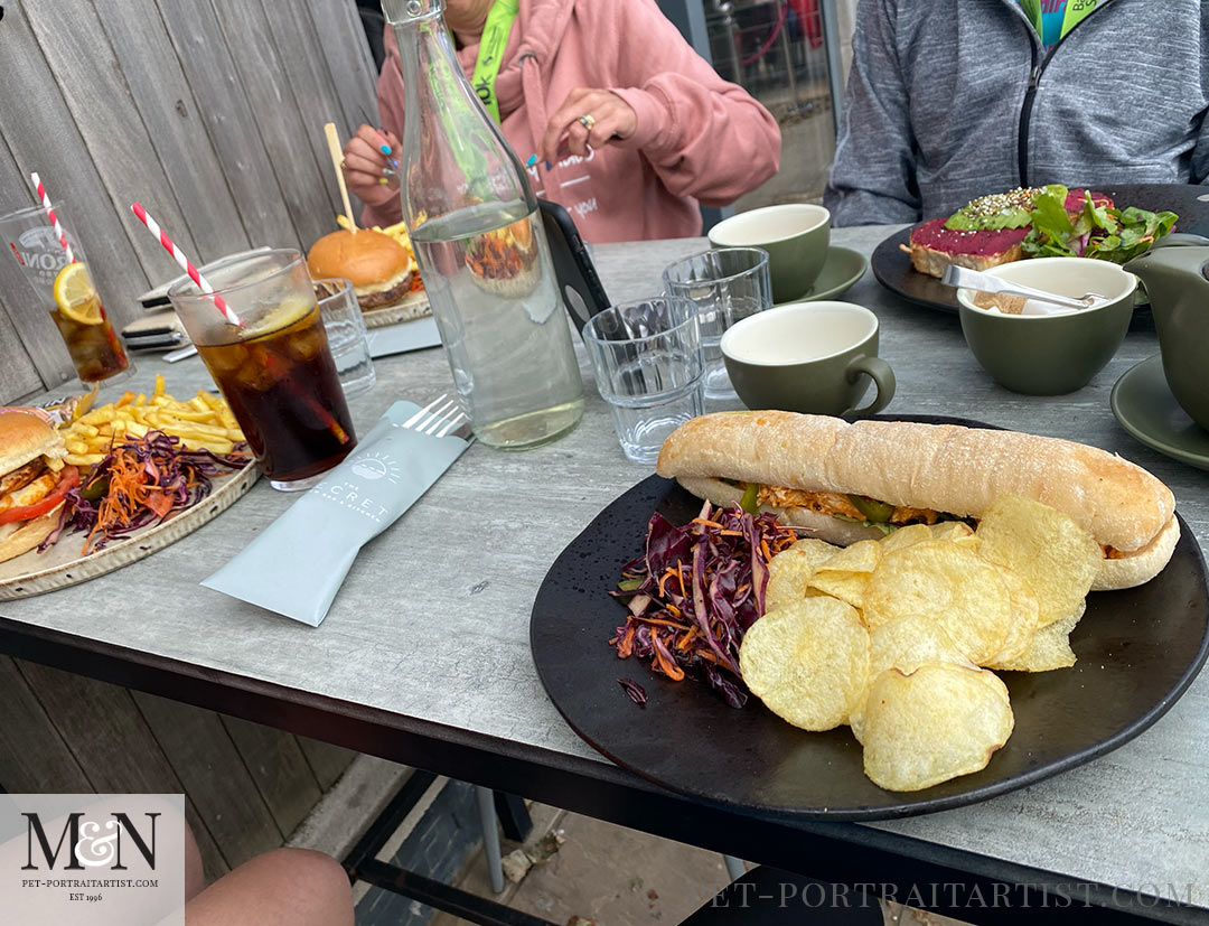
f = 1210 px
true length of the glass of iced tea at (272, 363): 135 mm
physical length of the baguette sandwich: 218 mm
more distant: the french fries at (151, 415) or the shredded red cabbage at (699, 594): the french fries
camera depth of the glass of iced tea at (272, 363): 677 mm
est. length of the pile of crisps: 133 mm
closer: the folded paper napkin at (337, 520) or the baguette sandwich: the baguette sandwich
